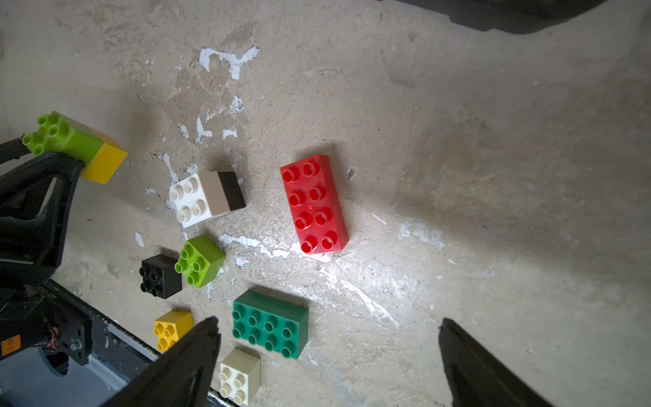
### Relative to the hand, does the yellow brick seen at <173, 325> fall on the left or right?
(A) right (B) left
B

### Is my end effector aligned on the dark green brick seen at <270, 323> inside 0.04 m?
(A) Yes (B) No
B

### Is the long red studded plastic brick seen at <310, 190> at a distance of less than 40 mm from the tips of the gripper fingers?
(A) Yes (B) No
B

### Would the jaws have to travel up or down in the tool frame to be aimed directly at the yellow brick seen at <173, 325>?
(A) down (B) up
A

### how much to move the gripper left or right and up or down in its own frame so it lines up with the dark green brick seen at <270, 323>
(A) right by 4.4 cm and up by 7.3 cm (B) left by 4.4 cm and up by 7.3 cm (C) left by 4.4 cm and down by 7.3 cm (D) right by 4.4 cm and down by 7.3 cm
C

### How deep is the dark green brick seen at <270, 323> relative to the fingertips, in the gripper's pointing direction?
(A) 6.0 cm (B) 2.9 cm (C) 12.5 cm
A

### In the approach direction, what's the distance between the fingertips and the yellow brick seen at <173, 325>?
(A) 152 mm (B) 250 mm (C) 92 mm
C

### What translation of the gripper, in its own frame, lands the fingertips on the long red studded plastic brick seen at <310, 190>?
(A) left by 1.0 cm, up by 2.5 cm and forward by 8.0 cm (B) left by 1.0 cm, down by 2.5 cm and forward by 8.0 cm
A

